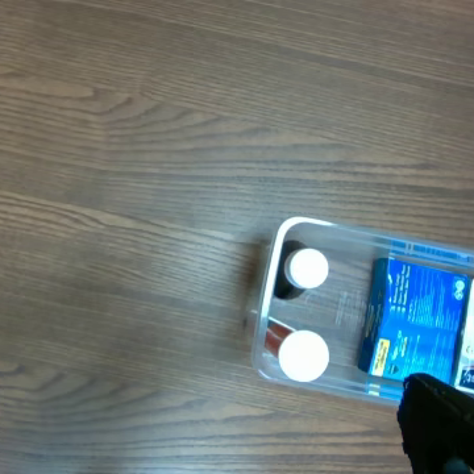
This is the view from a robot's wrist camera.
How far does the hand have to reach forward to get level with the blue box seen at (418, 294)? around 27.2 cm
Quick one: lateral offset from the jaws to the blue box seen at (418, 294)? 21.3 cm to the right
